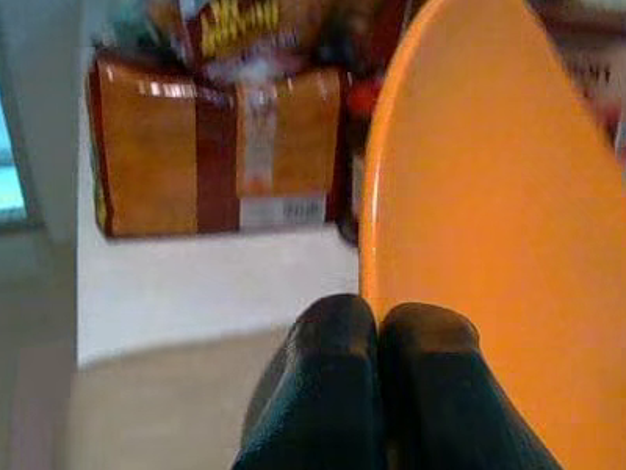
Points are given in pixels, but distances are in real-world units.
Going straight from the spot at pixel (393, 318) to the spot at pixel (136, 411) covers 23.9 cm.
For the spot at pixel (218, 372) versus the spot at pixel (75, 456), the deeper object is the spot at pixel (218, 372).
From the viewpoint of this photo, the spot at pixel (208, 46) is 40.8 cm away.
Comparing how far the spot at pixel (136, 411) and the spot at pixel (393, 318) are from the camera, the farther is the spot at pixel (136, 411).
